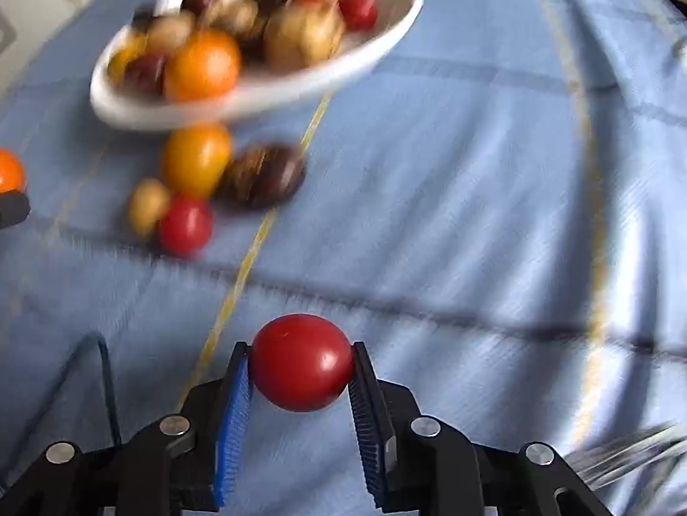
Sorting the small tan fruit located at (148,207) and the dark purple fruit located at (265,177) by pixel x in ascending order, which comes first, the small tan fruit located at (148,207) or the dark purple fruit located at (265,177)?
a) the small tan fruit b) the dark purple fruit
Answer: a
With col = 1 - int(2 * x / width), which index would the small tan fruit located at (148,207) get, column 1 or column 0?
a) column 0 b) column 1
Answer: b
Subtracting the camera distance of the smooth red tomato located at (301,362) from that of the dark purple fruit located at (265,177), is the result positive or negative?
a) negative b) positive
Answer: b
